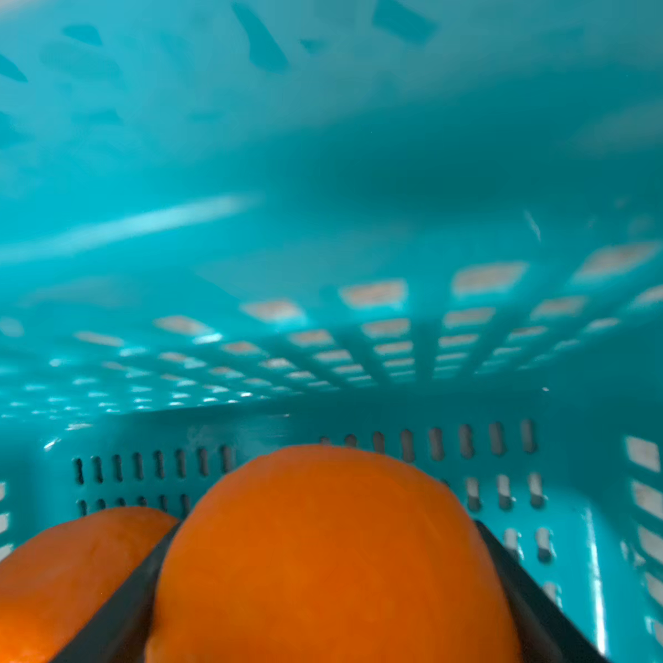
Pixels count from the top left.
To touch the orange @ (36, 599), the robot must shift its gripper 7.4 cm to the left, 1.1 cm down and 0.8 cm back.
